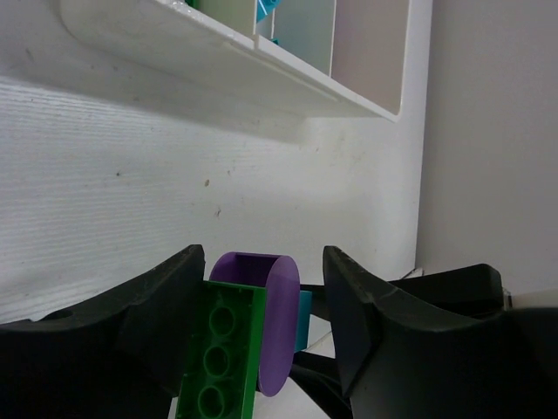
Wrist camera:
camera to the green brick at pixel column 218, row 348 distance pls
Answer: 13.5 centimeters
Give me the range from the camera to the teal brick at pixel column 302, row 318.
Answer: 18.1 centimeters
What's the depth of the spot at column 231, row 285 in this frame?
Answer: 14.0 centimeters
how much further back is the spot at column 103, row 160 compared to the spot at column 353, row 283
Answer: 10.2 centimeters
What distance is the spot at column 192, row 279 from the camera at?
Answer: 12.5 centimeters
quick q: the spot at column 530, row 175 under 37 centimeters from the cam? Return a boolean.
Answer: false
